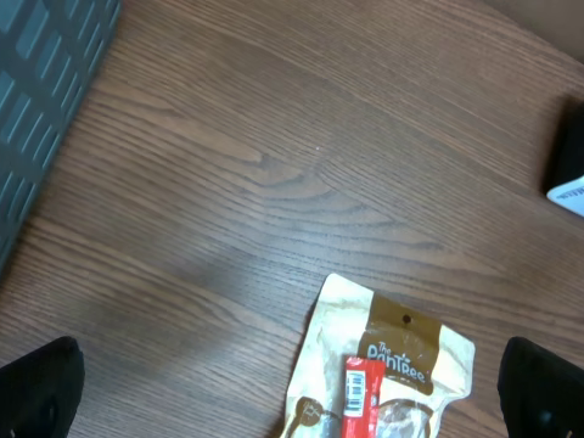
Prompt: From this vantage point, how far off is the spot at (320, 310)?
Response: Close to 32.8 centimetres.

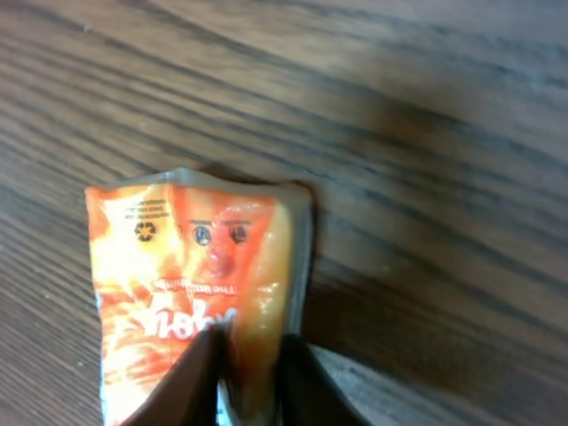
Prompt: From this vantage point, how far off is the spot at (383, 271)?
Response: Close to 9.6 centimetres.

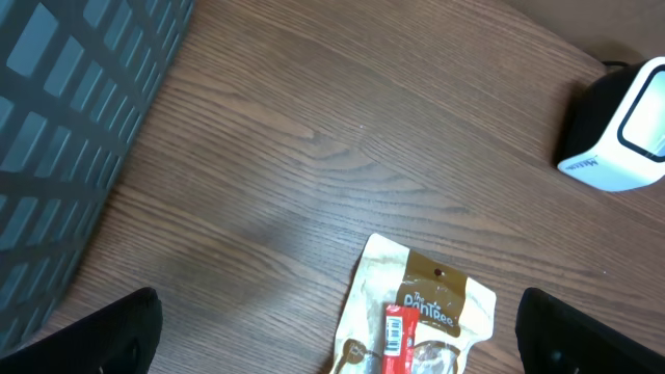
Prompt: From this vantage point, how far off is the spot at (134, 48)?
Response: Close to 22.3 centimetres.

